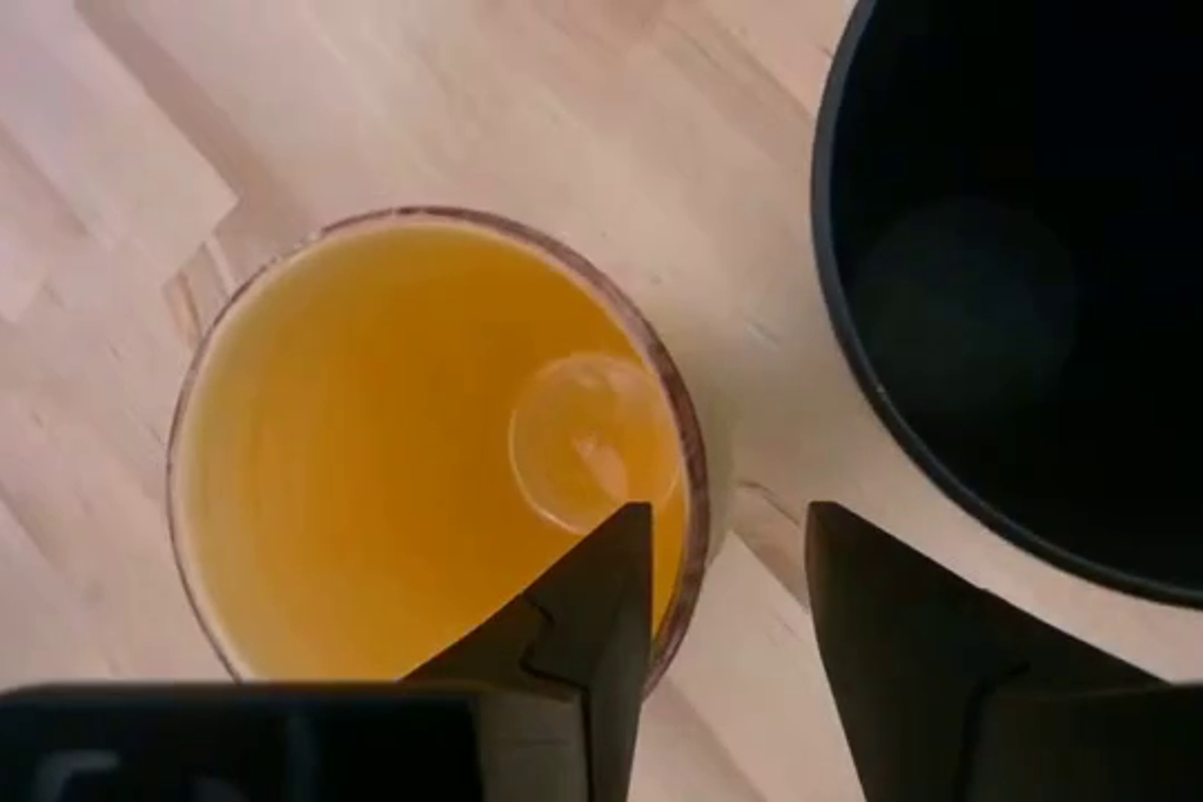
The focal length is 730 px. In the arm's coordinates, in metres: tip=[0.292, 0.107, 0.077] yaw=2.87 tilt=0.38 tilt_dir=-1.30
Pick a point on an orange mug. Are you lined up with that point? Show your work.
Orange mug: at (422, 435)
Spot straight below the gripper: (779, 467)
Gap right in the image ≈ -0.078 m
Gap up in the image ≈ 0.012 m
Image right, in the arm's axes = (cos(yaw), sin(yaw)) = (cos(2.87), sin(2.87)) = (-0.963, 0.268)
Image up, in the arm's axes = (-sin(yaw), cos(yaw)) = (-0.268, -0.963)
Move = gap right × image right + gap up × image up = -0.078 × (-0.963, 0.268) + 0.012 × (-0.268, -0.963) = (0.072, -0.032) m
Target = tip + move = (0.292, 0.107) + (0.072, -0.032) = (0.364, 0.075) m
Distance to move = √(0.072² + (-0.032)²) = 0.079 m
Lined up (within 0.02 m)? 0.079 ≥ 0.02, so no
